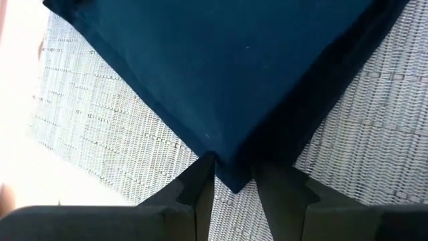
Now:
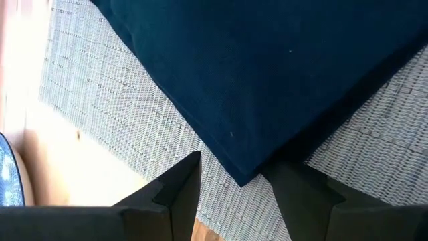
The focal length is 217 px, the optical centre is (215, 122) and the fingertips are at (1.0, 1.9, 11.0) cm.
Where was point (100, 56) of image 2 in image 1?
[90, 86]
